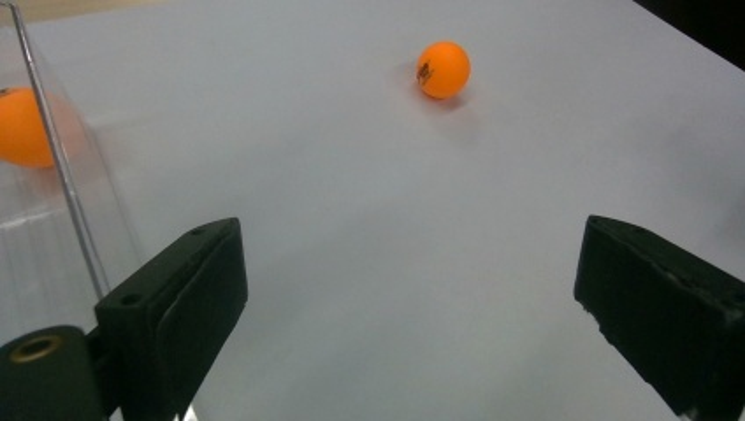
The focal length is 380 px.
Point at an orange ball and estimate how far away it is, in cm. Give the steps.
Position in the image: (443, 65)
Edge pixels: (422, 90), (463, 49)
Size in the image = √((463 - 422)² + (90 - 49)²) = 58 px
Physical size ≈ 4.0 cm
Distance from the camera = focal length × physical size / size in the image = 380 × 4.0 / 58 = 26.2 cm
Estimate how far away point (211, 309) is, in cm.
7.5
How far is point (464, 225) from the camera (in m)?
0.239
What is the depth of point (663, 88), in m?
0.355
